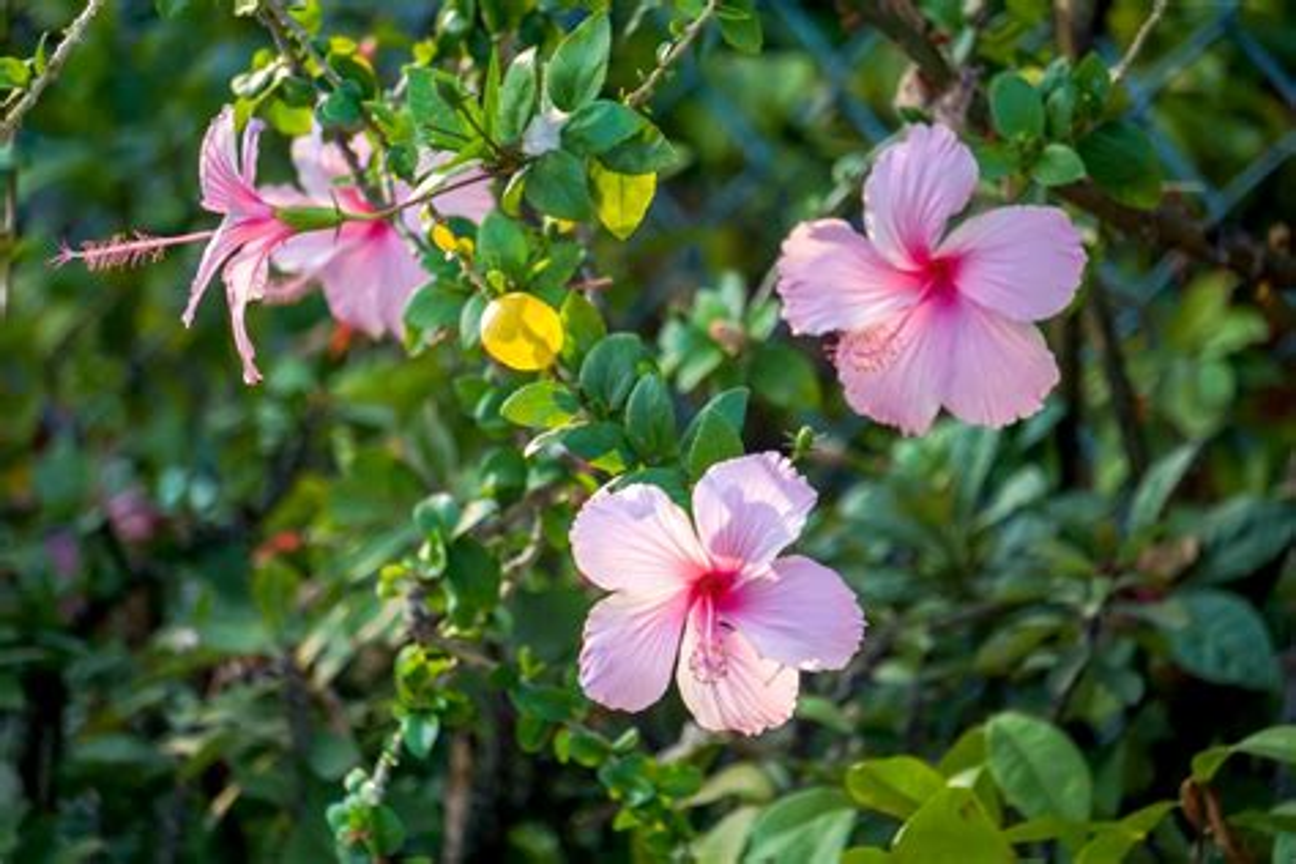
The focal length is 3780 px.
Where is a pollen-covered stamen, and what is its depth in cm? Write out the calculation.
Location: (124, 250)
Edge pixels: (50, 261), (209, 239)
Apparent span = √((209 - 50)² + (261 - 239)²) = 161 px
Actual span ≈ 6.2 cm
Distance = focal length × actual span / apparent span = 3780 × 6.2 / 161 = 145.6 cm
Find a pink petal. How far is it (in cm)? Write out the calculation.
Location: (1018, 261)
Edge pixels: (941, 250), (1084, 269)
Apparent span = √((1084 - 941)² + (269 - 250)²) = 144 px
Actual span ≈ 5.5 cm
Distance = focal length × actual span / apparent span = 3780 × 5.5 / 144 = 144.4 cm
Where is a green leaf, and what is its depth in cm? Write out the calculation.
Location: (1220, 638)
Edge pixels: (1166, 602), (1278, 679)
Apparent span = √((1278 - 1166)² + (679 - 602)²) = 136 px
Actual span ≈ 6.4 cm
Distance = focal length × actual span / apparent span = 3780 × 6.4 / 136 = 177.9 cm
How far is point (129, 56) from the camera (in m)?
2.585
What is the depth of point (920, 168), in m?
1.466
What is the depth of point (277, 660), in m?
1.916
